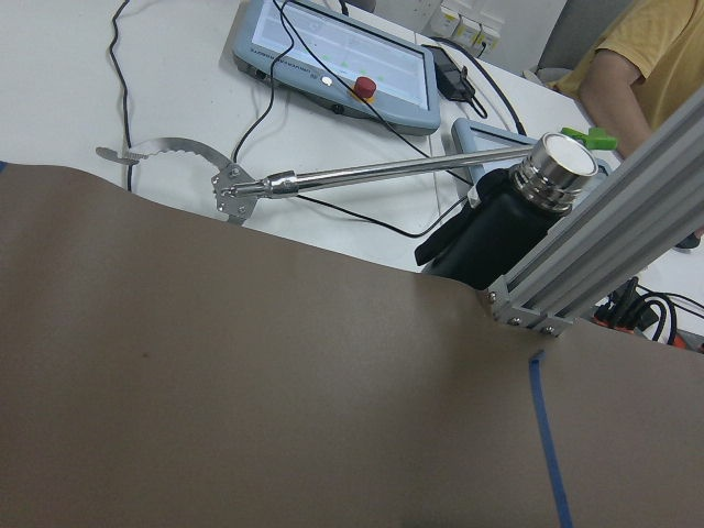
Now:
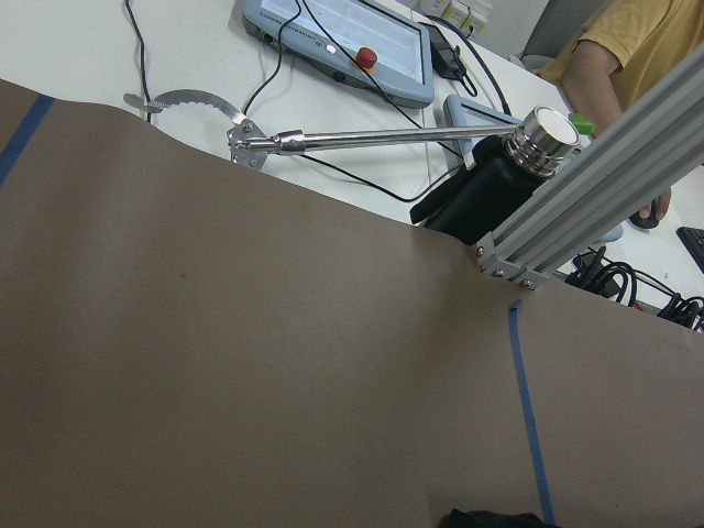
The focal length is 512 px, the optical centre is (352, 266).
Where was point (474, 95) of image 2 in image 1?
[484, 116]
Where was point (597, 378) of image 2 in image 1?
[638, 438]
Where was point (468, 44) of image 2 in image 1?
[476, 63]
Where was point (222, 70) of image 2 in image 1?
[212, 112]
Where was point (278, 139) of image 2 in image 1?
[268, 182]
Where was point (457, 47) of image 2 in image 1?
[464, 68]
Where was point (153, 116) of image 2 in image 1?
[134, 166]
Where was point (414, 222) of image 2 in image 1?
[419, 265]
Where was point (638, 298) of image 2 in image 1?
[680, 327]
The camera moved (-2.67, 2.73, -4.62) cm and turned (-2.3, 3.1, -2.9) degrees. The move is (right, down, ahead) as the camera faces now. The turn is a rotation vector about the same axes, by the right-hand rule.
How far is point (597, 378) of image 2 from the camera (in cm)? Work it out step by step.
Same point in image 1: (638, 438)
Lens distortion: small
Corrected for the turn = (638, 438) rotated by (2.3, -3.1, 2.9) degrees = (591, 424)
Parallax in y = 424 - 378 = 46 px
Pixels from centre = 424 - 266 = 158 px
Depth = (focal length * move down - pixels from centre * move ahead) / parallax = (512 * 2.73 - 158 * (-4.62)) / 46 = (1397.76 - (-729.96)) / 46 = 2127.72 / 46 = 46.3 cm
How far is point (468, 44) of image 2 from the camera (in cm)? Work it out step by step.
Same point in image 1: (476, 63)
Lens distortion: small
Corrected for the turn = (476, 63) rotated by (2.3, -3.1, 2.9) degrees = (459, 47)
Parallax in x = 459 - 468 = -9 px, too small to triangulate
Depth: about 99.9 cm
